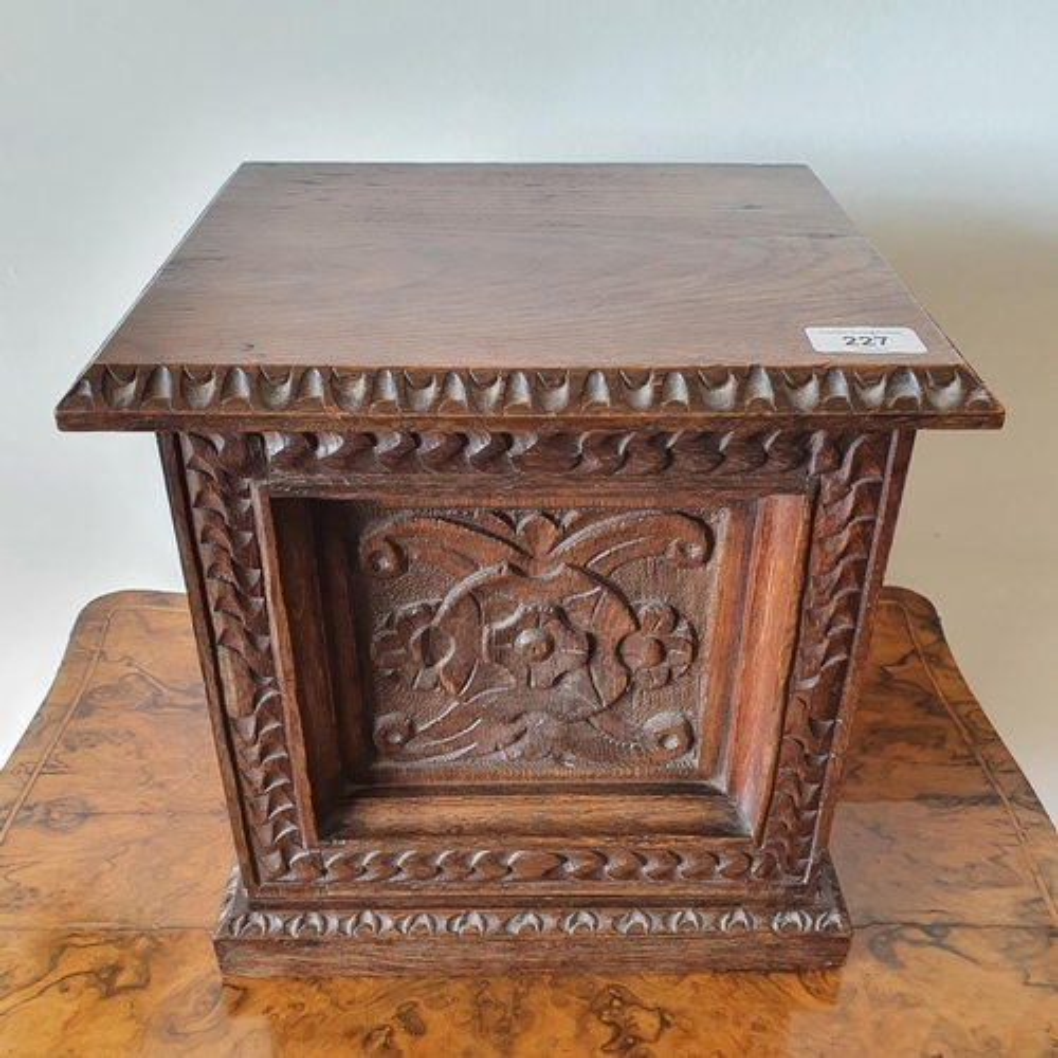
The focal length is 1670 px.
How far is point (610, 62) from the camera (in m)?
0.912
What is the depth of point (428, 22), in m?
0.899
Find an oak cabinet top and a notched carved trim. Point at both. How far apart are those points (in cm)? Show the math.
Oak cabinet top: pixel (521, 303), depth ≈ 70.4 cm
Notched carved trim: pixel (527, 396), depth ≈ 64.2 cm
Difference across the image ≈ 4.4 cm
Depth difference = 70.4 - 64.2 = 6.2 cm
Total distance = sqrt(difference across the image^2 + depth difference^2) = sqrt(4.4^2 + 6.2^2) = 7.6 cm
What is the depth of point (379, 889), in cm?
80.6
